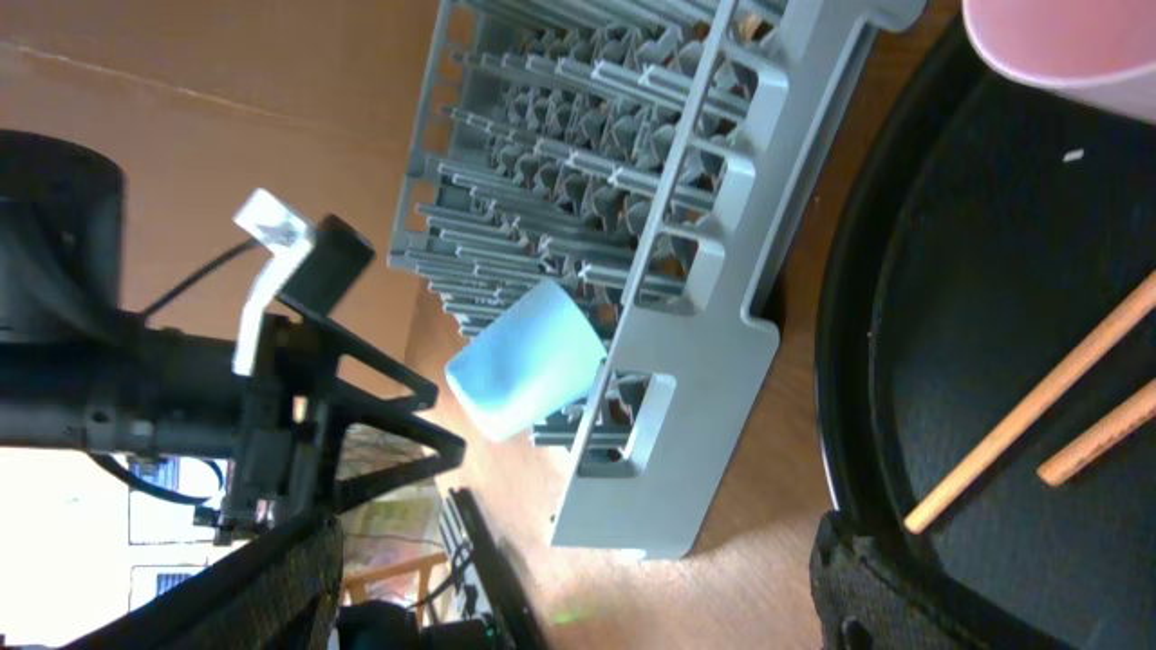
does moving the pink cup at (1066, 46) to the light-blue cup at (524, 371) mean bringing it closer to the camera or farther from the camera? Farther.
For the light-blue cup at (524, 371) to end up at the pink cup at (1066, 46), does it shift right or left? Right.
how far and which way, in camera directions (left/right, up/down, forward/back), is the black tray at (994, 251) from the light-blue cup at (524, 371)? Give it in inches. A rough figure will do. 8 inches right; 2 inches up; 4 inches back.
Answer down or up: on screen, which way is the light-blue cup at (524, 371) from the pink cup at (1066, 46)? Down.
